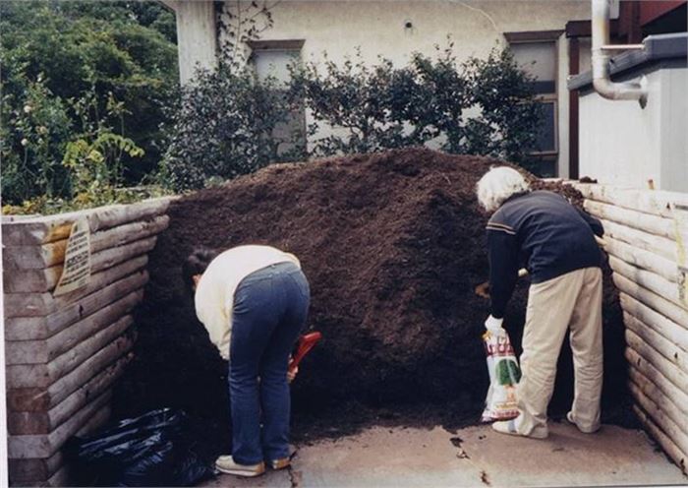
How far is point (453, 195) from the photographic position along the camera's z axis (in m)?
6.13

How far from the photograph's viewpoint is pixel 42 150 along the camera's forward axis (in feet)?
22.7

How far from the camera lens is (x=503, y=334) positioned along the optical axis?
16.4 ft

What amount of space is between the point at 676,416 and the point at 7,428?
3.32m

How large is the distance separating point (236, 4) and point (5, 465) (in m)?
7.48

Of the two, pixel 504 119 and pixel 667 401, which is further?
pixel 504 119

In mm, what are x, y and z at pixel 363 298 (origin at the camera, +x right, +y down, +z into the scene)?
(132, 377, 5633)

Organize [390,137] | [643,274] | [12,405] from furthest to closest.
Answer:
[390,137]
[643,274]
[12,405]

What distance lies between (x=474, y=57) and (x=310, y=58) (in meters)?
1.95

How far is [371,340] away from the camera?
17.6 ft

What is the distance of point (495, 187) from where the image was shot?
16.0ft

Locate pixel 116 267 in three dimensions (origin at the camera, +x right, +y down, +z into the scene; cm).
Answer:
(-143, 15, 514)

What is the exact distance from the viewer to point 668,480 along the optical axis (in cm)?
419

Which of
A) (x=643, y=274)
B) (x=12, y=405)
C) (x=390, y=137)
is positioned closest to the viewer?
(x=12, y=405)

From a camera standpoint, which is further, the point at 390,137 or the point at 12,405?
the point at 390,137

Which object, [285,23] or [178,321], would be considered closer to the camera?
[178,321]

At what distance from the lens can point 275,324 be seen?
4094 millimetres

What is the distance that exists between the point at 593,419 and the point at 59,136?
5168 millimetres

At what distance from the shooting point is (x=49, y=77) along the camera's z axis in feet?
34.8

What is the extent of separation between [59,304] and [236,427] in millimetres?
1096

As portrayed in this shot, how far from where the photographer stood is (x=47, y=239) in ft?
12.9

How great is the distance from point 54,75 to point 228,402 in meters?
7.36

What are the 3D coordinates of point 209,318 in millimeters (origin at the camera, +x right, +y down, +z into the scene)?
(-694, 384, 4219)
